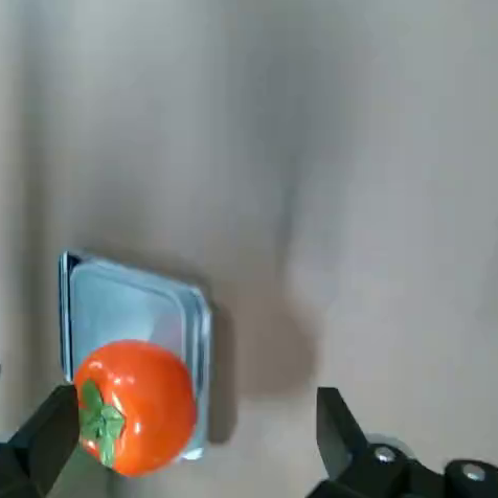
how far ahead of the gripper tips is the tomato along its axis
Give it in centimetres. Just the number. Answer: 8.7
aim check on the tomato, tolerance 3 centimeters Answer: No.
